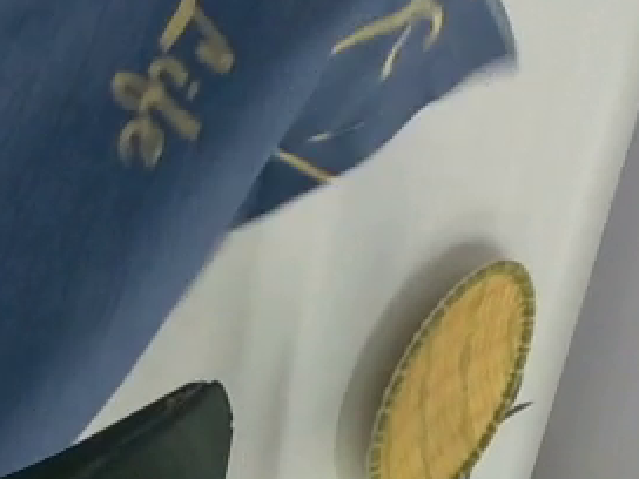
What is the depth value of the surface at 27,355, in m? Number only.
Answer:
0.266
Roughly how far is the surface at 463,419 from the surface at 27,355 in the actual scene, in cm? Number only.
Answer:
41.5
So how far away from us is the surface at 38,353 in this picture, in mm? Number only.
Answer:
267
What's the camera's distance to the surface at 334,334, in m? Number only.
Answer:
0.485
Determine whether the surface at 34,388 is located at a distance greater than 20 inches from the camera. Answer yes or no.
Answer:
no
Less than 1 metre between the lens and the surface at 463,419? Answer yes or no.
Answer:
yes
